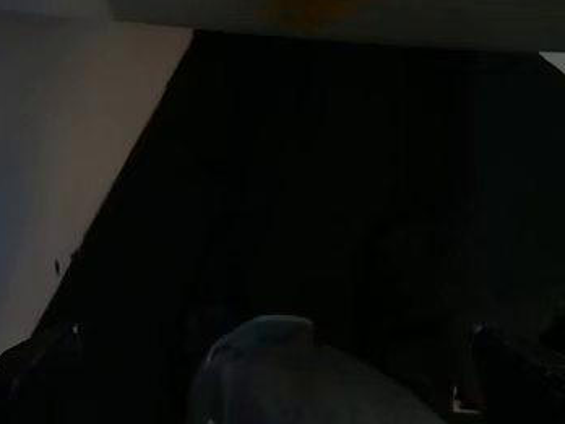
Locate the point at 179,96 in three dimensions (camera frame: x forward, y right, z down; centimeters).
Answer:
(60.7, -9.6, -10.5)

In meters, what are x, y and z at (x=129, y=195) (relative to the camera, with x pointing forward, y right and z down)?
(0.595, -0.142, -0.014)

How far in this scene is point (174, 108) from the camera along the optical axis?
0.606m

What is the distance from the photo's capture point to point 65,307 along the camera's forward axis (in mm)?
576

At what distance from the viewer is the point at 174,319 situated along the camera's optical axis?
23.90 inches

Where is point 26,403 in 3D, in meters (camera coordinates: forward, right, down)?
(0.082, -0.034, 0.025)

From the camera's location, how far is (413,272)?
0.677 m

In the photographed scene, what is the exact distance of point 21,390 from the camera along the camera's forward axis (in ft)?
0.271

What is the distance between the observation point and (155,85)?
23.66 inches

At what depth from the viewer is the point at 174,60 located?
60.6 cm

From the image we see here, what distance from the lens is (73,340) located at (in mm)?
104

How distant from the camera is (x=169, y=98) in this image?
605mm
